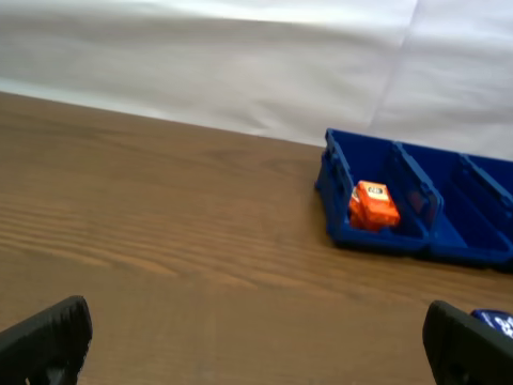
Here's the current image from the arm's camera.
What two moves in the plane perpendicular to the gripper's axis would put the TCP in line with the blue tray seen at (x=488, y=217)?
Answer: 268 millimetres to the right; 137 millimetres down.
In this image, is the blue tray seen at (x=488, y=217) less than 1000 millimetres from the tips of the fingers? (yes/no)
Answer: Yes.
